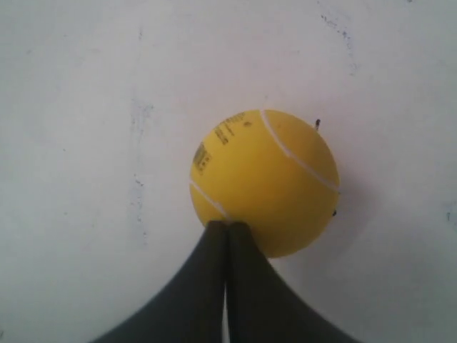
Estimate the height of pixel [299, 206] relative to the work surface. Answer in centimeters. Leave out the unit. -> 5.3
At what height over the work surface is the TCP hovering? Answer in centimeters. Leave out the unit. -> 6.1
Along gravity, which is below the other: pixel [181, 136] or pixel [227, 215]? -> pixel [181, 136]
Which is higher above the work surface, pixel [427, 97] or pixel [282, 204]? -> pixel [282, 204]
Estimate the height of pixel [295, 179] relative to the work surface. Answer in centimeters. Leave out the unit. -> 5.3
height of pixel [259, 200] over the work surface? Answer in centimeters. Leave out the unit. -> 5.7
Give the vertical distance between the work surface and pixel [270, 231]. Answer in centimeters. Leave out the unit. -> 5.5
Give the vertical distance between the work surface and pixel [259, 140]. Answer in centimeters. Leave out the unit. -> 5.0
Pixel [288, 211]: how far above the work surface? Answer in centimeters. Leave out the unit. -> 5.4
